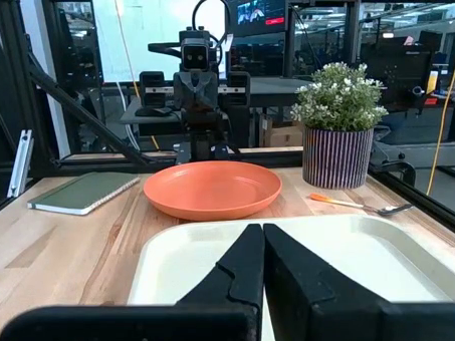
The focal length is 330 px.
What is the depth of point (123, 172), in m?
0.81
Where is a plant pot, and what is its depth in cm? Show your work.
Pixel: (335, 149)
Opposite edges: (303, 157), (369, 158)
Size in the image = sqrt((369 - 303)^2 + (158 - 157)^2) = 66 px
Real size: about 13.4 cm
Distance from the camera = focal length * real size / size in the image = 330 * 13.4 / 66 = 67.0 cm
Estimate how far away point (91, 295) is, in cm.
37.7
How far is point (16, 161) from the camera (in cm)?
71.8
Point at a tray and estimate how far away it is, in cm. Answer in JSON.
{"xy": [361, 242], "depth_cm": 47.7}
